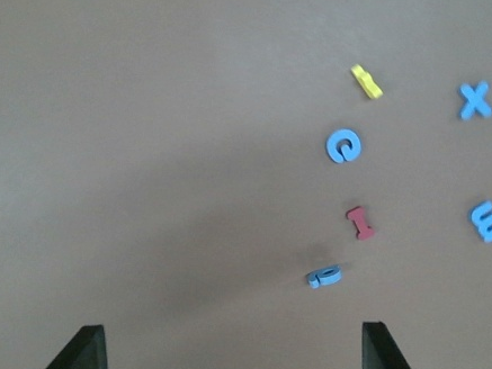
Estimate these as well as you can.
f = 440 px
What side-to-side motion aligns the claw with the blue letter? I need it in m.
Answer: 0.073 metres right
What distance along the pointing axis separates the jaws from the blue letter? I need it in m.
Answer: about 0.257 metres
